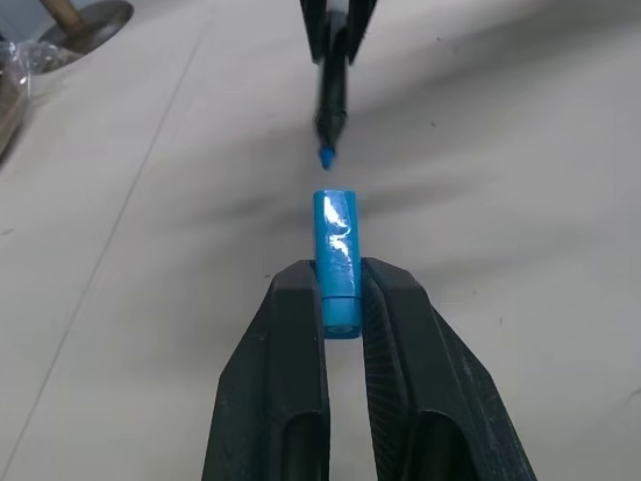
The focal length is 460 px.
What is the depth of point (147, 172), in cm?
34.0
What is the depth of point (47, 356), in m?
0.26
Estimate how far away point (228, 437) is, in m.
0.06
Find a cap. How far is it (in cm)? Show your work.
Position in the image: (336, 250)
Opposite edges: (334, 190), (342, 338)
Apparent size = sqrt((342 - 334)**2 + (338 - 190)**2) = 148 px
True size ~ 3.5 cm
Depth = focal length * true size / apparent size = 460 * 3.5 / 148 = 10.9 cm
